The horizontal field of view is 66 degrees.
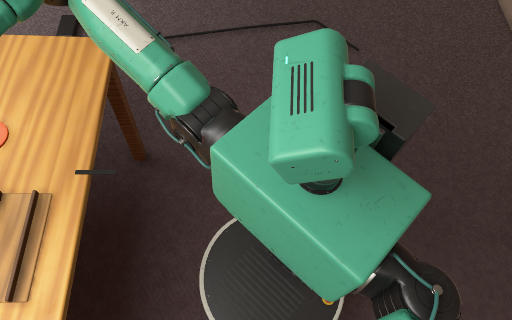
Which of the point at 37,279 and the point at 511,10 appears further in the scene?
the point at 511,10

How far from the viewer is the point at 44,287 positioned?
40.24 inches

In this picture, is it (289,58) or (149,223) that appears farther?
(149,223)

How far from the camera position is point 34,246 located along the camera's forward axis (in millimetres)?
1061

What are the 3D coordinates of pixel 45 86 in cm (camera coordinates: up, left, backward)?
(24.7, 70.6, -131.8)

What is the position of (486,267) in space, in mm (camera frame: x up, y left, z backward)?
(-520, -1115, -1900)

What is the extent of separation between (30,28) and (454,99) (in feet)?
8.59

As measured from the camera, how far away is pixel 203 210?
6.338ft

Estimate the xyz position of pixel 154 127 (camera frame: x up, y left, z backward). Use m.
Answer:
(0.177, 0.552, -2.135)

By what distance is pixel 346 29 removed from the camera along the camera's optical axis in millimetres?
2595

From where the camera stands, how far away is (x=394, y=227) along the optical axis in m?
0.60

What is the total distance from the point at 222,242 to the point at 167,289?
38.6cm

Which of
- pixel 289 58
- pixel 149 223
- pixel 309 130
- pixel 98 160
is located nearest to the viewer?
pixel 309 130

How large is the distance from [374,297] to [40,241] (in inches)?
34.74

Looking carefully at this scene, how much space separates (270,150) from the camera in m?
0.44

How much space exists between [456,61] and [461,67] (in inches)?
2.09

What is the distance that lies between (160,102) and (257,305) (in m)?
1.01

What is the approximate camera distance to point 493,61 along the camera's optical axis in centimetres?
255.5

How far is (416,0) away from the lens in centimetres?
278.3

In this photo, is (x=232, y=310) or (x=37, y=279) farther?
(x=232, y=310)

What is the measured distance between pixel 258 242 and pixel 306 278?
2.883 ft

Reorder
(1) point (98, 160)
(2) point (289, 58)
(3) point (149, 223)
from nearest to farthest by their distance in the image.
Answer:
(2) point (289, 58), (3) point (149, 223), (1) point (98, 160)

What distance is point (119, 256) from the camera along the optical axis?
1798 millimetres
